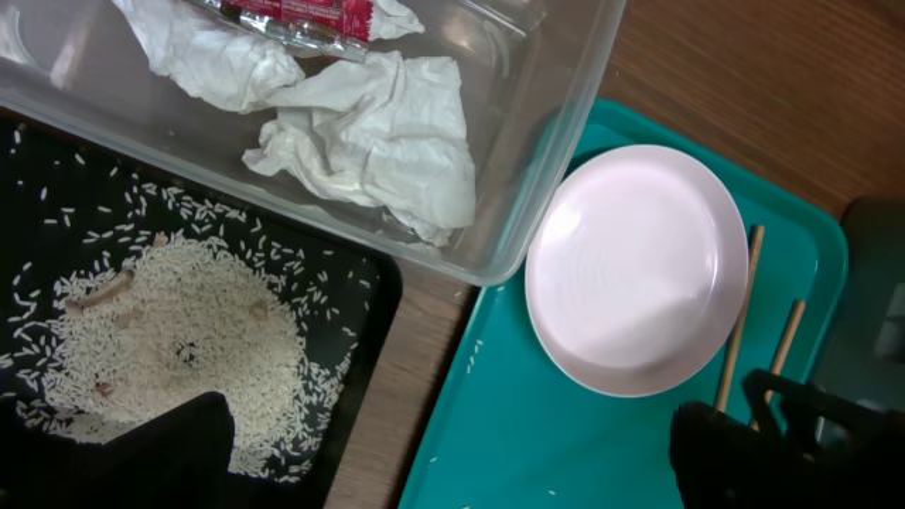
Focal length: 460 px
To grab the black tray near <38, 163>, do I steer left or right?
left
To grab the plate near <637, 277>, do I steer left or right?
right
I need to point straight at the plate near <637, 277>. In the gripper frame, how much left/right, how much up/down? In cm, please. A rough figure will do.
right 14, down 10
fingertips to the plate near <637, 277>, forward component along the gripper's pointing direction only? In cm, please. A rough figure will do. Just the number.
24
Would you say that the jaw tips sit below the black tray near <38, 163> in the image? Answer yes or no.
Yes
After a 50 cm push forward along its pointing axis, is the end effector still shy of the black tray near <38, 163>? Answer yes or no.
No
